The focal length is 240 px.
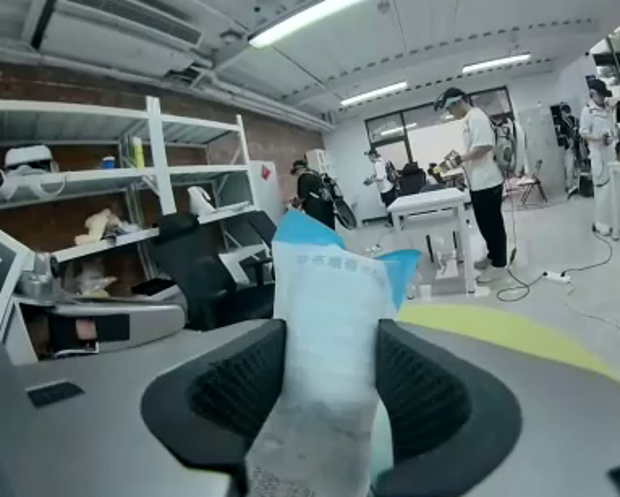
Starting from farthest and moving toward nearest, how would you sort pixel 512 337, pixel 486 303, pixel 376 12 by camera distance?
pixel 376 12
pixel 486 303
pixel 512 337

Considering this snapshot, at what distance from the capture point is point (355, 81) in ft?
12.18

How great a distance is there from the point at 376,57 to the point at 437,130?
2.33 meters

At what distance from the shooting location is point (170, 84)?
2265mm

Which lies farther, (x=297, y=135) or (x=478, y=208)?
(x=297, y=135)

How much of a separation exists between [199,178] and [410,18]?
11.161 ft

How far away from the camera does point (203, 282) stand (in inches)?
66.80

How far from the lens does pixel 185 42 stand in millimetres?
1710

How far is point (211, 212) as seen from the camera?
2197 millimetres

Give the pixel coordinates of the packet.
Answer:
(322,334)

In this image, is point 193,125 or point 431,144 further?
point 431,144

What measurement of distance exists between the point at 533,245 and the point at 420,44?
3450 mm

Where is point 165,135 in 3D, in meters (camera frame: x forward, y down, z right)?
(2.097, -1.057, -1.452)

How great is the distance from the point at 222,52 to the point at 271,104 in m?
1.34

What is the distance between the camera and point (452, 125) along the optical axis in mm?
4421

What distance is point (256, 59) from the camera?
9.162 feet

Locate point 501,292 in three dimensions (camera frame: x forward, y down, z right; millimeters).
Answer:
(1663, 410, 1506)

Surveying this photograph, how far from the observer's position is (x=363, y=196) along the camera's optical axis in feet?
18.95
